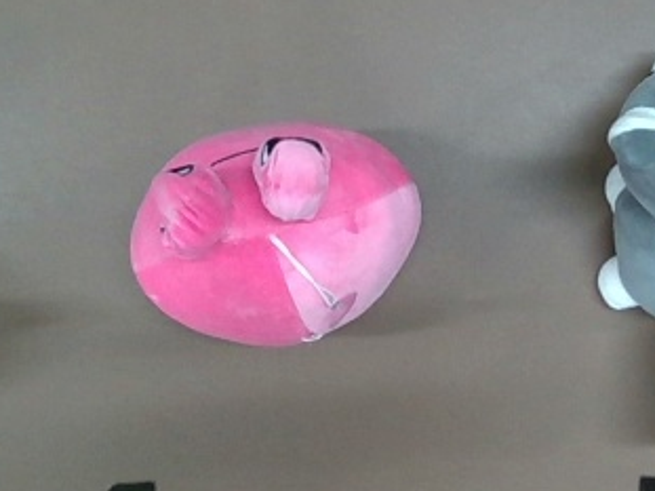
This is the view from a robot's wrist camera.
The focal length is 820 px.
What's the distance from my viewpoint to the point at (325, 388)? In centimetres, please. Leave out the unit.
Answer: 64
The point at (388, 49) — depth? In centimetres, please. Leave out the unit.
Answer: 61
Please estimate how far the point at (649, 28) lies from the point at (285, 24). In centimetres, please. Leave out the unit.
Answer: 28
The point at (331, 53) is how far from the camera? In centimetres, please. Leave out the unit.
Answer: 62
